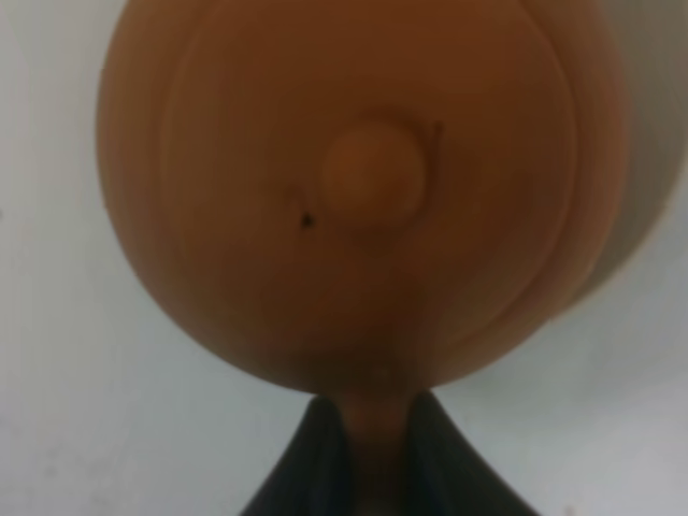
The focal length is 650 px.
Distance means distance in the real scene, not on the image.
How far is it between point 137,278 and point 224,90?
56 mm

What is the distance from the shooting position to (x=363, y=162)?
0.492ft

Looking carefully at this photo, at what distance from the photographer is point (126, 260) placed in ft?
0.56

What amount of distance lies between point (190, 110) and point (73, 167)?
4.0 cm

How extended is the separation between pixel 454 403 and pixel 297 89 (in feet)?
0.29

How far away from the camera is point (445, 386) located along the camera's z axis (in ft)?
0.55

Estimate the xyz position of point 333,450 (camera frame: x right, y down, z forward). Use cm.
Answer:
(-0.2, 2.8, 9.5)

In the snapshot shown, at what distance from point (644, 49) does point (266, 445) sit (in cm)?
13.4

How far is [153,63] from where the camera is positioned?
153 millimetres

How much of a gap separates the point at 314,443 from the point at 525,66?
3.74 inches

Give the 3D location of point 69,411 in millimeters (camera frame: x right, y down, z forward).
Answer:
(-76, 42, 182)

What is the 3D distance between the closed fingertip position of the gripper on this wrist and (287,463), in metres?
0.03

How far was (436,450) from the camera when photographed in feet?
0.31

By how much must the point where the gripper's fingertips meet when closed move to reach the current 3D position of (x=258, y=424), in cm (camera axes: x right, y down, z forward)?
(-2.6, 1.5, 5.7)

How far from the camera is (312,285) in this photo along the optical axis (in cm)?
15.7

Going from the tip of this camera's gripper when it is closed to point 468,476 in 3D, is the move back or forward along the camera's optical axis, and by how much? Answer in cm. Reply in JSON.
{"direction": "back", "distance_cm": 3.4}

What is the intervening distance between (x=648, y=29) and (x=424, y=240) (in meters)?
0.07

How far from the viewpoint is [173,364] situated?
176 millimetres

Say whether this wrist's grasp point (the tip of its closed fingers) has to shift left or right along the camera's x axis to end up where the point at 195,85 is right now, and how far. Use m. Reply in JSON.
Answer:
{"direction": "left", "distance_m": 0.037}

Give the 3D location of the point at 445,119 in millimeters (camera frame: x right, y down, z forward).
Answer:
(22, -31, 147)

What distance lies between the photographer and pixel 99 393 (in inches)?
7.09

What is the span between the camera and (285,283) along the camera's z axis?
15.7 centimetres
